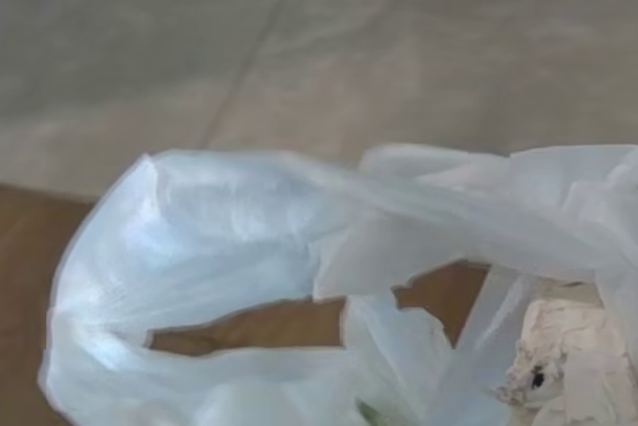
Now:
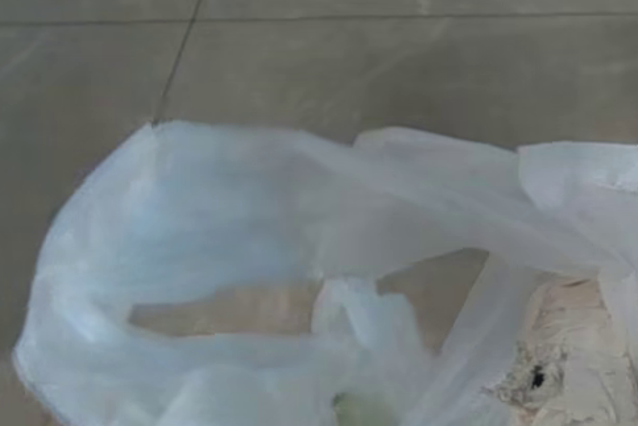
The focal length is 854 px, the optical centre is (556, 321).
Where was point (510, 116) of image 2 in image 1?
out of view
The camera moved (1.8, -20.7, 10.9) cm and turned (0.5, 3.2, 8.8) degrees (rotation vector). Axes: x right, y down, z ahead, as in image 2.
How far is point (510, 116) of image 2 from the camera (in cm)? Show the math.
Match in image 1: out of view, so can't triangulate
Estimated depth ≈ 91.3 cm
